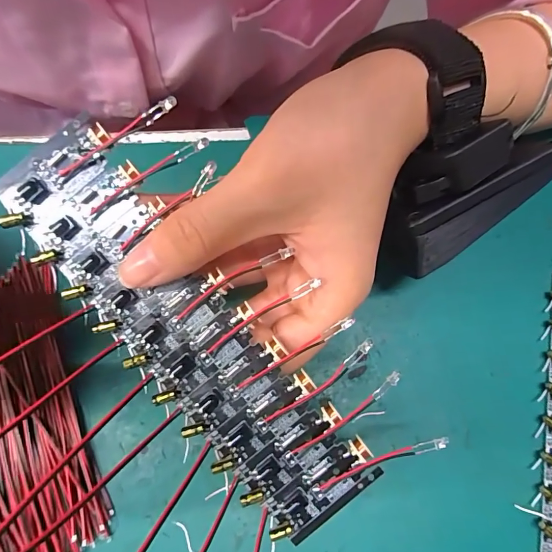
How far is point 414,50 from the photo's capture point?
0.420 feet

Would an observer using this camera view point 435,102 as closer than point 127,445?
Yes

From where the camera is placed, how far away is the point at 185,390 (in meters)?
0.14

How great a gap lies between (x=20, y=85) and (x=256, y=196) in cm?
17.6

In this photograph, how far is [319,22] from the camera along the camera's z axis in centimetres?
22.1

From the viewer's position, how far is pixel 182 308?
0.450 feet

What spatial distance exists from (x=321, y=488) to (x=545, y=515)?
0.382 feet

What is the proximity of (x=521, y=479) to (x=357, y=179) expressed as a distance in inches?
6.36

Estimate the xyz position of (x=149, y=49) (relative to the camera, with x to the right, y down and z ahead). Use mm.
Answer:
(-65, -117, 209)

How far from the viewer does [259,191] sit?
0.382ft

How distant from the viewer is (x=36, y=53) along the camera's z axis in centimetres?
20.5

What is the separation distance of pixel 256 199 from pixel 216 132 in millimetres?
128

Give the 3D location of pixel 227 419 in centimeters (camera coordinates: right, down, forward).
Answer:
(-1.7, 5.2, 13.6)

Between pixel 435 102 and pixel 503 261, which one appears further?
pixel 503 261

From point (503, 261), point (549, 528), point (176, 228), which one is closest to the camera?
point (176, 228)

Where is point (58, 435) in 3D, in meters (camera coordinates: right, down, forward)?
(-0.098, 0.072, 0.174)

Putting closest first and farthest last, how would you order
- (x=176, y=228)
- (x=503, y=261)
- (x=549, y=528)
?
(x=176, y=228), (x=549, y=528), (x=503, y=261)

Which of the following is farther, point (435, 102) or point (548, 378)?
point (548, 378)

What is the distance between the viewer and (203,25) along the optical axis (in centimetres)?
19.0

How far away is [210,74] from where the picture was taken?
0.23m

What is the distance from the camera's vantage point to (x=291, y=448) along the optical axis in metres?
0.14

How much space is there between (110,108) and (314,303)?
0.622 feet

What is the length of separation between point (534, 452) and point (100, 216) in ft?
0.70
